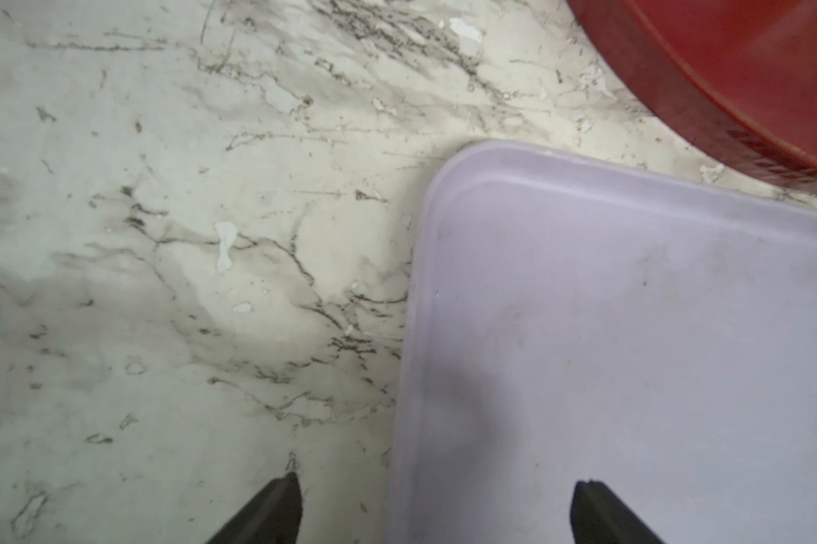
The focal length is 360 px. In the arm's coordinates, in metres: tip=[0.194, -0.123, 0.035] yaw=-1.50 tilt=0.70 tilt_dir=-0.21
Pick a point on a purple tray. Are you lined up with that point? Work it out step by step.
Purple tray: pixel (656, 336)
Spot straight below the gripper: (418, 473)
Error right in the picture ≈ 0.095 m
Error up in the picture ≈ 0.042 m
Picture right, in the arm's axes = (cos(yaw), sin(yaw)) = (cos(-1.50), sin(-1.50)) = (0.071, -0.997)
Picture up, in the arm's axes = (-sin(yaw), cos(yaw)) = (0.997, 0.071)
Move = error right × picture right + error up × picture up = 0.095 × (0.071, -0.997) + 0.042 × (0.997, 0.071) = (0.049, -0.092) m
Target = tip + move = (0.194, -0.123) + (0.049, -0.092) = (0.243, -0.215) m
Length of the move = √(0.049² + (-0.092)²) = 0.104 m
Lined up (within 0.02 m)? 0.104 ≥ 0.02, so no
